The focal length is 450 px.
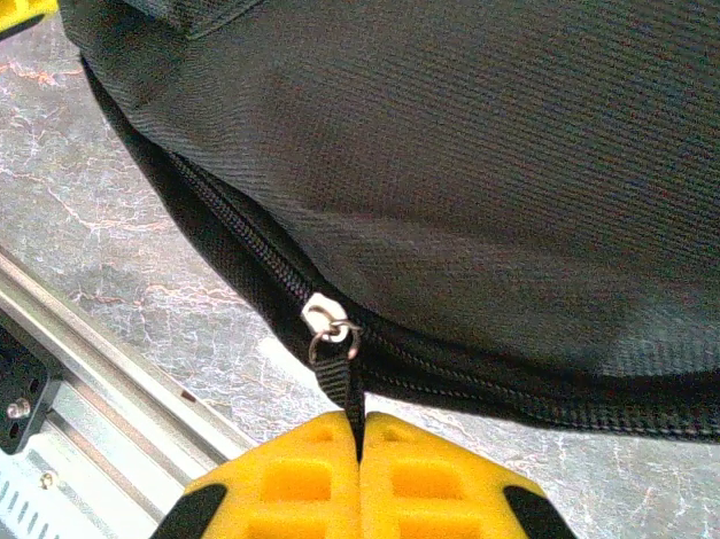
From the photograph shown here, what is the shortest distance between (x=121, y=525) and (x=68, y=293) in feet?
0.499

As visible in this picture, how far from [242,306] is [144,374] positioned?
0.082 m

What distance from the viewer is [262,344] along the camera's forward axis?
24.6 cm

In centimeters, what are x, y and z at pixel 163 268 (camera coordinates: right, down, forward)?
(-11.9, 0.0, 27.2)

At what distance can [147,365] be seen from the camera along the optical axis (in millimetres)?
273

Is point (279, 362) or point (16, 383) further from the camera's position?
point (16, 383)

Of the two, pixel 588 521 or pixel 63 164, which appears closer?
pixel 588 521

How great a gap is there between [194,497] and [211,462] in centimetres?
21.6

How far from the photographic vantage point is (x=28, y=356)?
29.6 cm

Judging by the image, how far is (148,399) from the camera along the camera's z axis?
272 millimetres

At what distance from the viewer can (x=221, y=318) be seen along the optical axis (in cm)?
25.6

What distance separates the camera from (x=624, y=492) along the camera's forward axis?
0.600 feet

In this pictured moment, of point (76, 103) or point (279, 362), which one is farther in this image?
point (76, 103)

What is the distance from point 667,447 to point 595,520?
42mm

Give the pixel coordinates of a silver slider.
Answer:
(327, 315)

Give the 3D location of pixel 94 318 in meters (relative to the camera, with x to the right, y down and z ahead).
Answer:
(-0.172, 0.032, 0.290)

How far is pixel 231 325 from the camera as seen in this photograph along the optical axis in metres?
0.254

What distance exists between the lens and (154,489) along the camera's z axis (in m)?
0.268
